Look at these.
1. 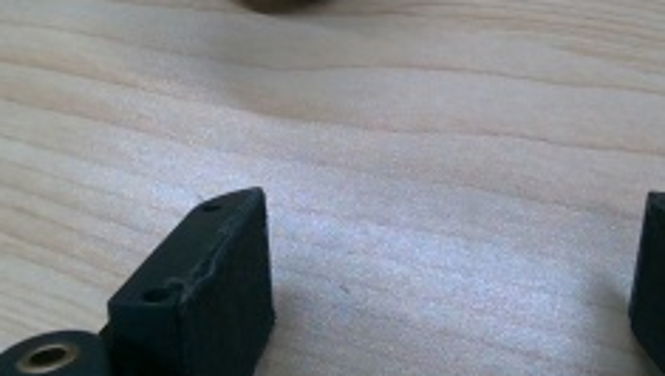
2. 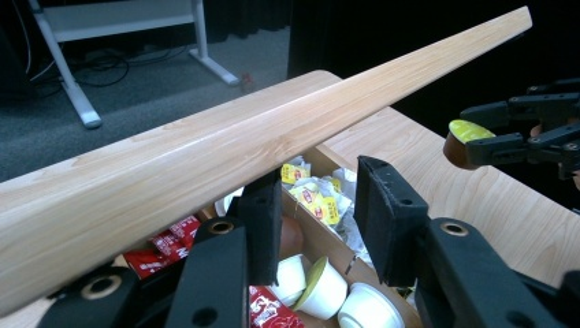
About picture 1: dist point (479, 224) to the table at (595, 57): 5.0 cm
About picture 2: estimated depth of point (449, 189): 40.7 cm
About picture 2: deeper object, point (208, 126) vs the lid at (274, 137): point (208, 126)
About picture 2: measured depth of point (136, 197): 6.1 cm
